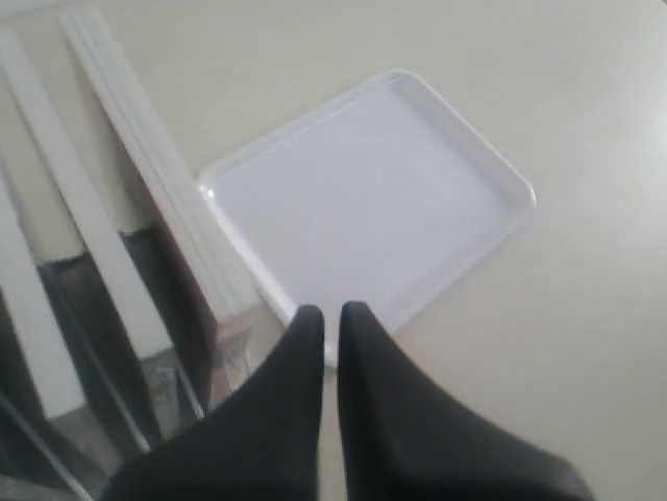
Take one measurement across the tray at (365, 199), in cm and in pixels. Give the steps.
True size ≈ 20.0 cm
Edges: (314, 111), (434, 297)
Apparent size = √((434 - 314)² + (297 - 111)²) = 221 px
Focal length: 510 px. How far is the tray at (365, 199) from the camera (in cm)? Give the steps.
Depth = focal length × true size / apparent size = 510 × 20.0 / 221 = 46.2 cm
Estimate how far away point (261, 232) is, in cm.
41.1
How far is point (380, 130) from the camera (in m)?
0.479
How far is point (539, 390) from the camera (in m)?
0.391
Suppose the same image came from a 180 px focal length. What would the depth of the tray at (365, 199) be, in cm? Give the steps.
Depth = focal length × true size / apparent size = 180 × 20.0 / 221 = 16.3 cm
